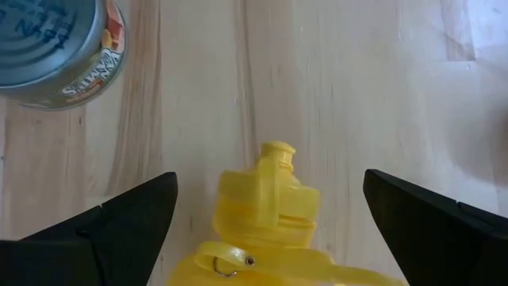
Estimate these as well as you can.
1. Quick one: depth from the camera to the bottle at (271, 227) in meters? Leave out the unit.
0.11
